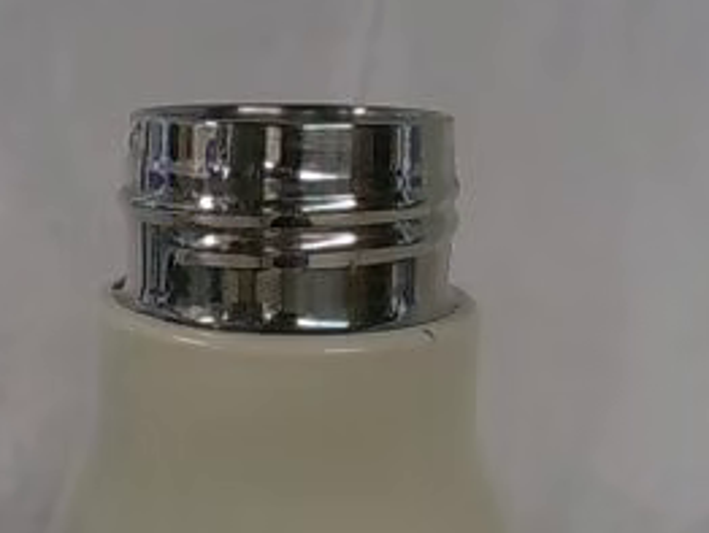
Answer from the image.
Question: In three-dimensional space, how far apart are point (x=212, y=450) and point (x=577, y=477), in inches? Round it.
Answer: My estimate is 16 inches.

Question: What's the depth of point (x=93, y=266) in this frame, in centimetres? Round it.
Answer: Looks like 53 centimetres.

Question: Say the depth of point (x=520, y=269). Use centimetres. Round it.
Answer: Roughly 50 centimetres.

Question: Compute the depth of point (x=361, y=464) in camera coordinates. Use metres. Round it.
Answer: Depth: 0.12 metres.

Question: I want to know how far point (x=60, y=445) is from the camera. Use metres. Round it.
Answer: I'd estimate 0.55 metres.

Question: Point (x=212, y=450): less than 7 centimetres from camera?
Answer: Nope.

